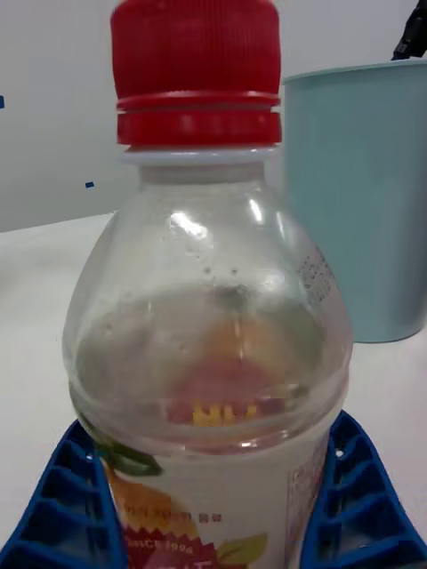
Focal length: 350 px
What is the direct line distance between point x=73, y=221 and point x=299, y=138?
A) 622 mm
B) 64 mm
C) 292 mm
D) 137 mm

A

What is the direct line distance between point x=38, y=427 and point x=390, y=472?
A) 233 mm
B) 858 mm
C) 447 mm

A

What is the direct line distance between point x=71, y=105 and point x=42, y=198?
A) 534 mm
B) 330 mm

B

